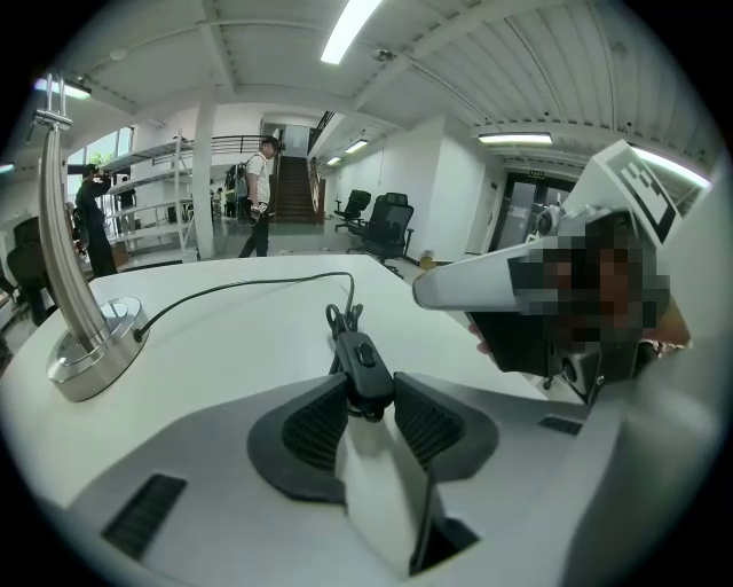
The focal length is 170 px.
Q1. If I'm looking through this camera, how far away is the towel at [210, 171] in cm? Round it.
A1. I can't see the towel here.

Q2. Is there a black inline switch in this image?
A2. yep

